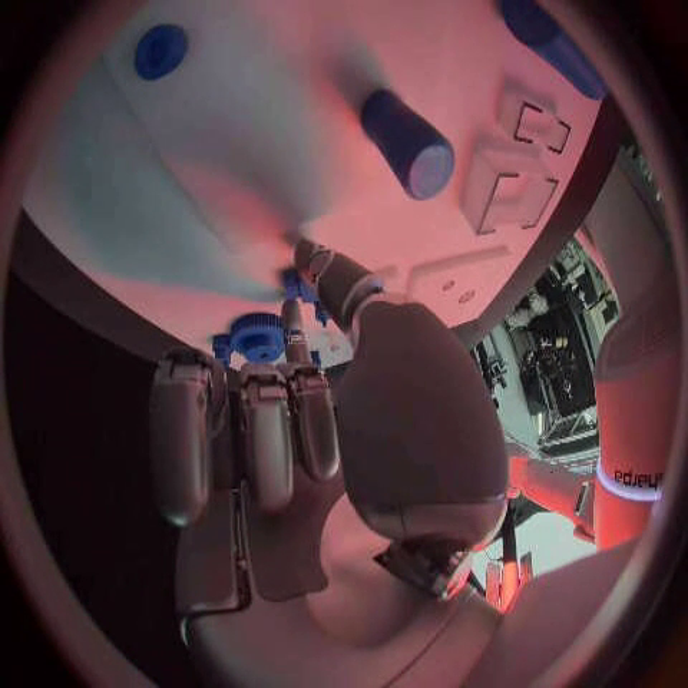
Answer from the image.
the spot at (191, 211) depth (from camera) ... 7.3 cm
the spot at (377, 201) distance from lens ... 9.9 cm
sensor-to-spot at (185, 258) distance ... 9.3 cm
true distance the spot at (244, 278) to the spot at (338, 178) ... 8.3 cm
3D distance between the spot at (475, 215) and the spot at (410, 275) ... 7.1 cm
lens-to-spot at (475, 215) distance ... 9.4 cm
the spot at (244, 278) vs the spot at (410, 275) farther ... The spot at (410, 275)
the spot at (338, 178) range from camera ... 8.3 cm
